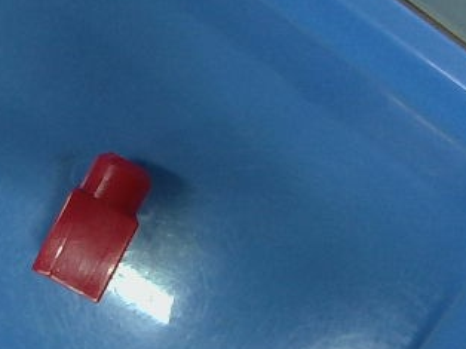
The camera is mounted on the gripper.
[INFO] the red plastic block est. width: 3.0 centimetres
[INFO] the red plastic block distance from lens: 27.7 centimetres
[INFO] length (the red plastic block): 5.6 centimetres
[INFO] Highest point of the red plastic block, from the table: 3.4 centimetres
